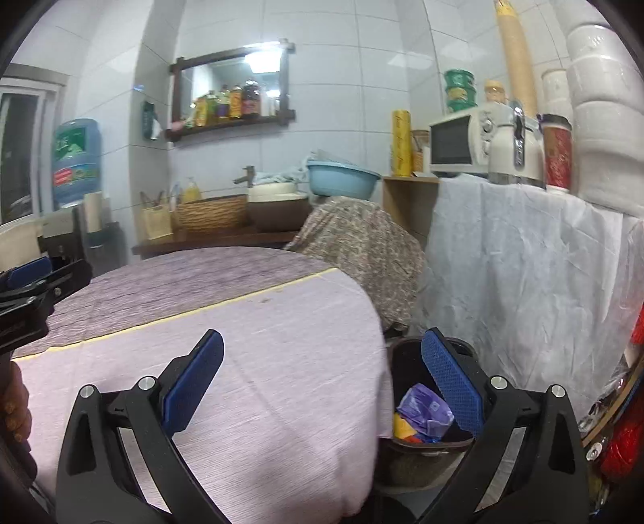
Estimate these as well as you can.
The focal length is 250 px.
Along the camera's viewing axis, the round counter @ 258,323 is 36.2 cm out.
The spot at pixel 333,403 lies at roughly 22.0 cm from the camera.
The estimated depth of the dark bin @ 407,363 from the camera is 56.3 cm.
From where the picture was taken, the spot at pixel 433,112 is about 101.4 cm away.
As the crow flies, the dark bin @ 407,363 to the round counter @ 258,323 is 40.4 cm.
Of the spot at pixel 157,300 and the spot at pixel 335,60, the shallower in depth is the spot at pixel 157,300.
Comparing the spot at pixel 519,367 and the spot at pixel 311,77, the smaller distance from the camera belongs to the spot at pixel 519,367.
The range from the camera to the spot at pixel 495,182 is 52.1 cm.
